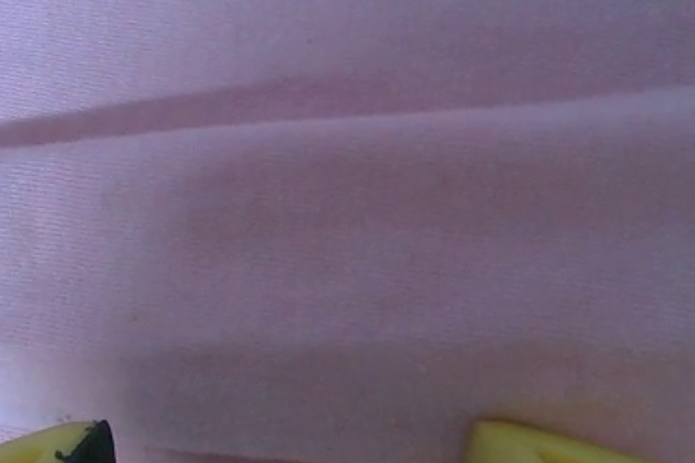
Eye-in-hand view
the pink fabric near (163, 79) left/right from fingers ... 19 millimeters left
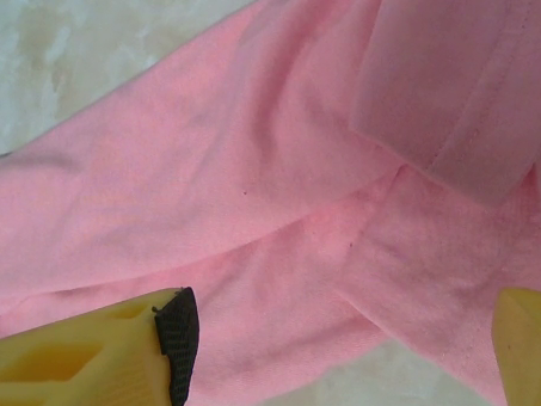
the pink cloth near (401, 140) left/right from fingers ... 18 millimeters right
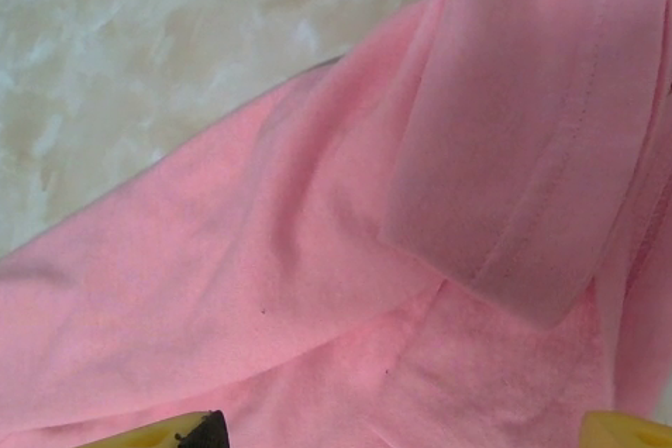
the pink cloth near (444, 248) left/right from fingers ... 12 millimeters right
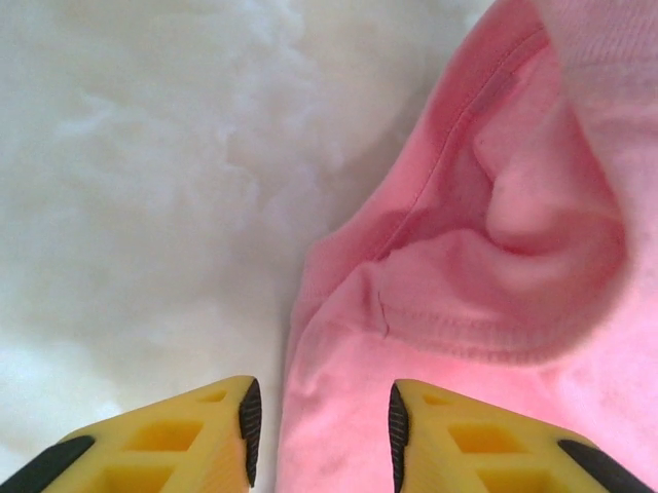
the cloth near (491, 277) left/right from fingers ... 44 millimeters right
